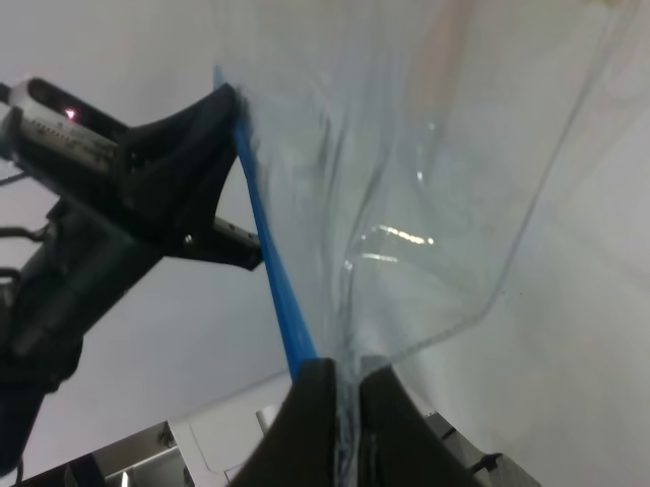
[request] how about the surface at (488, 142), is it farther than 200 mm from the camera
[reply] Yes.
[request] how about the surface at (618, 151), is it farther than 150 mm from the camera
[reply] Yes.
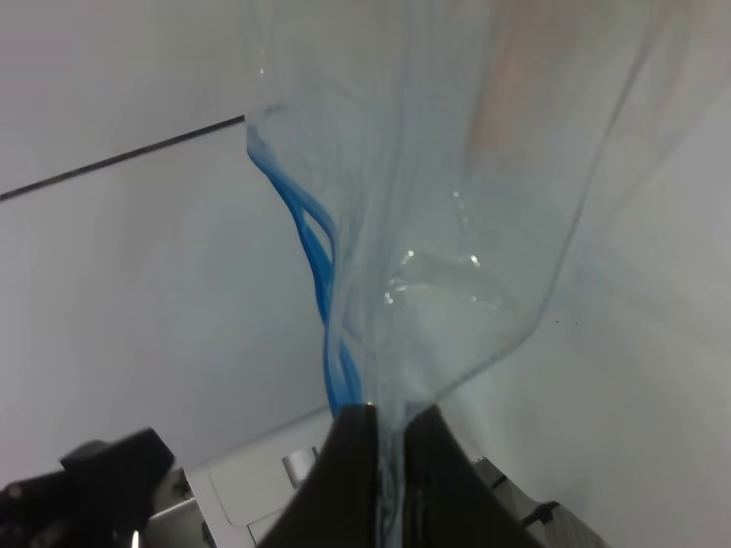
[request] how about the surface at (633, 183), is it farther than 500 mm from the camera
[reply] No.
[request] how about the surface at (216, 228), is it farther than 300 mm from the camera
[reply] Yes.
